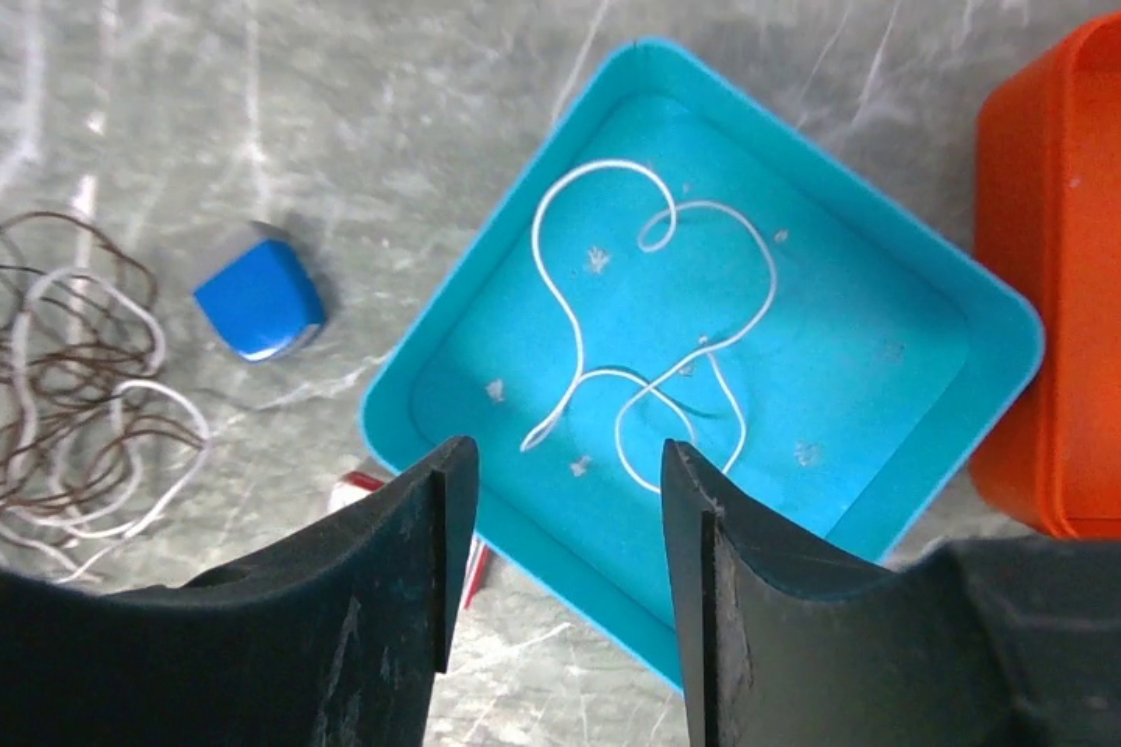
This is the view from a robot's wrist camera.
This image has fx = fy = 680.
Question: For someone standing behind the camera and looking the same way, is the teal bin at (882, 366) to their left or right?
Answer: right

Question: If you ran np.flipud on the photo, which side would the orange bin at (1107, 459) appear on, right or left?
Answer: right

